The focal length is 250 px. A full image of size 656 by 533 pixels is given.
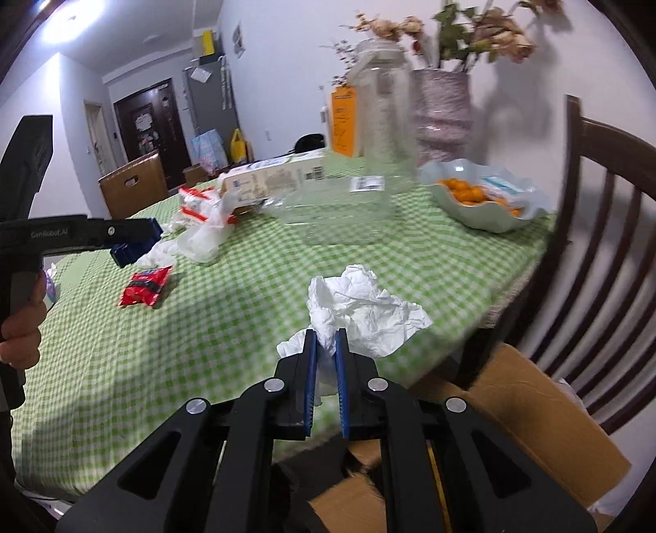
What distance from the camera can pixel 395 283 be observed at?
0.25 m

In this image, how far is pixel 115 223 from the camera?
12.9cm

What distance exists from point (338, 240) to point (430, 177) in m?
0.20

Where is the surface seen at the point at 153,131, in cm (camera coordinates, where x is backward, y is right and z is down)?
(-313.0, -303.2, -247.4)

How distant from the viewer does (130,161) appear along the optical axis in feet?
10.33

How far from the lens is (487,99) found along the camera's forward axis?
0.36 metres

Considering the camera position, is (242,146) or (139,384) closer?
(139,384)

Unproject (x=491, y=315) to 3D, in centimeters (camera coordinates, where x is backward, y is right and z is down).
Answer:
(-22.8, 17.9, 4.7)

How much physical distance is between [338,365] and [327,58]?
1106mm

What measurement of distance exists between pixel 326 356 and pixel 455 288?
0.18 m

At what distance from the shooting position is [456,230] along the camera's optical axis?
28.9 cm

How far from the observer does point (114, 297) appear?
0.30 m

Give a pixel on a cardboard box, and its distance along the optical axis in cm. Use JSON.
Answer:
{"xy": [513, 414], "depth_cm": 19.4}

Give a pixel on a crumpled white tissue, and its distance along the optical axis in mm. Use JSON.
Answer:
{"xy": [361, 304], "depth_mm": 140}

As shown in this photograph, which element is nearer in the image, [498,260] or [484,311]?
[484,311]

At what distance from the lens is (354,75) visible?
1.058 ft

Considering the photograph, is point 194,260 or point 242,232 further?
point 242,232

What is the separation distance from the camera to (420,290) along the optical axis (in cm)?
23.4

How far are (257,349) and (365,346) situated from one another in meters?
0.12

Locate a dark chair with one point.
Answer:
[595, 246]
